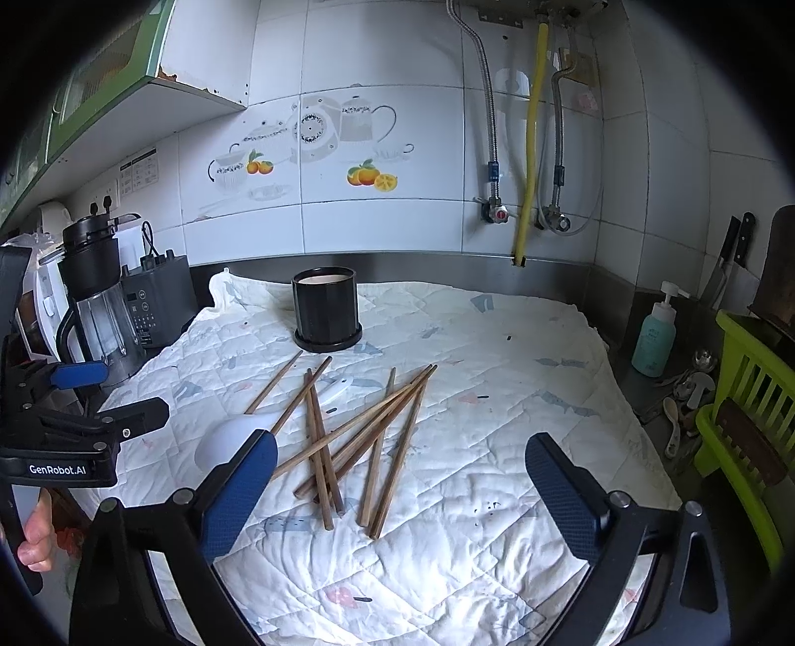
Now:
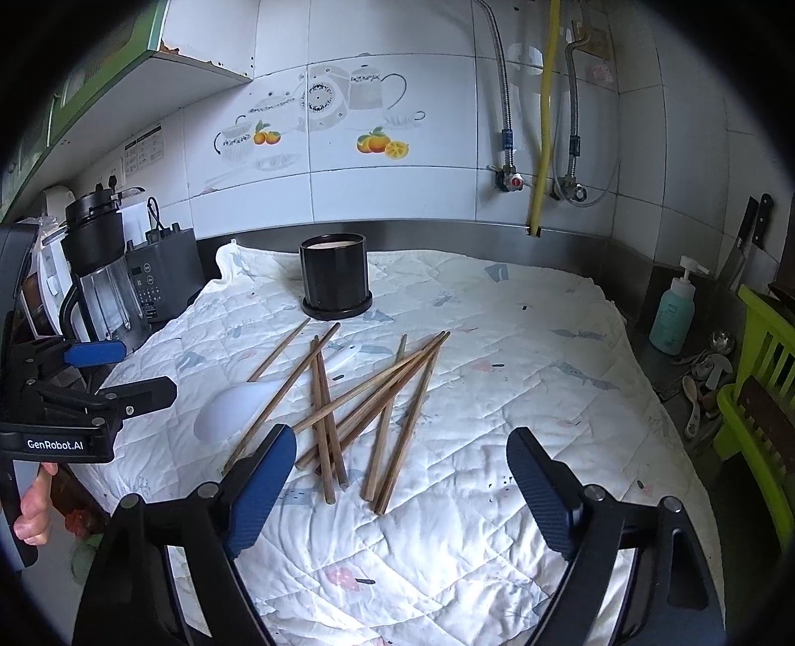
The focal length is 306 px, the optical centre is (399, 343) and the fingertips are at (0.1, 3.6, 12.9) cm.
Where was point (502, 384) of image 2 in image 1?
[487, 415]
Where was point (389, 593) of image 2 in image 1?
[385, 610]
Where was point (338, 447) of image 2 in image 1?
[334, 478]
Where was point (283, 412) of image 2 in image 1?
[280, 444]
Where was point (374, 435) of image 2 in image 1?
[367, 465]
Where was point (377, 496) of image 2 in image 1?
[371, 522]
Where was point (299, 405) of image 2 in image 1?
[295, 437]
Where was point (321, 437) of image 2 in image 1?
[317, 468]
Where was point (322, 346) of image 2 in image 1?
[315, 379]
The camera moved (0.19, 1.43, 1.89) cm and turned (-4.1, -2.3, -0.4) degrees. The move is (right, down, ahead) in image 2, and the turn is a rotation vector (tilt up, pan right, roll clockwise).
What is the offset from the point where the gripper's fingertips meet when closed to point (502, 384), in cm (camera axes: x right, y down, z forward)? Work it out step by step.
Same point in image 1: (487, 415)
Lens distortion: too large to triangulate
Depth by eye ≈ 30.6 cm
Right of the camera ≈ 10.8 cm
Down from the camera ≈ 4.3 cm
Offset = (right, down, depth) - fingertips = (10.8, 4.3, 30.6) - (0.1, 3.6, 12.9) = (10.7, 0.7, 17.7) cm
Between the fingers? no
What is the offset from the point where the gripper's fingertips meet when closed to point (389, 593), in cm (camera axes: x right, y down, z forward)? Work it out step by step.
Same point in image 1: (385, 610)
Lens distortion: too large to triangulate
Depth by eye ≈ 15.4 cm
Right of the camera ≈ -0.6 cm
Down from the camera ≈ 16.8 cm
Offset = (right, down, depth) - fingertips = (-0.6, 16.8, 15.4) - (0.1, 3.6, 12.9) = (-0.7, 13.2, 2.5) cm
Between the fingers? no
